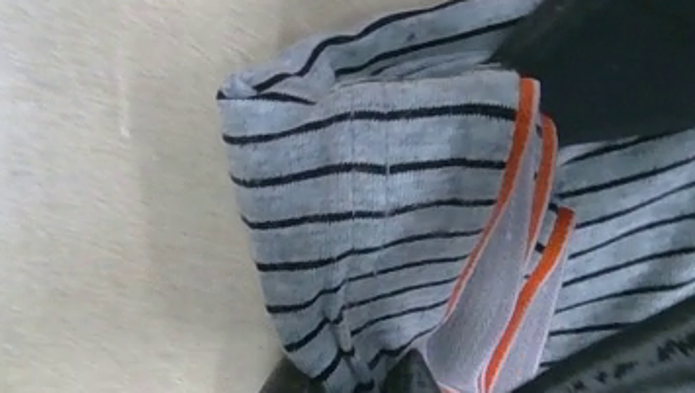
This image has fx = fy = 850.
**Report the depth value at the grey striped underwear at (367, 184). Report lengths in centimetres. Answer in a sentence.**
The z-distance from the camera to the grey striped underwear at (367, 184) is 12.4 cm.

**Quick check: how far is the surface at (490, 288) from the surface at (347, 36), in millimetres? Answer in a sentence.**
The vector from the surface at (490, 288) to the surface at (347, 36) has a length of 49 mm.

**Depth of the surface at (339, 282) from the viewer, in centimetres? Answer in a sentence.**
The surface at (339, 282) sits 12.7 cm from the camera.

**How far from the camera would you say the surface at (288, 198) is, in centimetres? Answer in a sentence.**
From the lens, the surface at (288, 198) is about 12.2 cm away.

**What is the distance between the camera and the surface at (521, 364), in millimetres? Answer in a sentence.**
Looking through the camera, the surface at (521, 364) is about 158 mm away.

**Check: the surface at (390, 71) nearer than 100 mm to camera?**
no

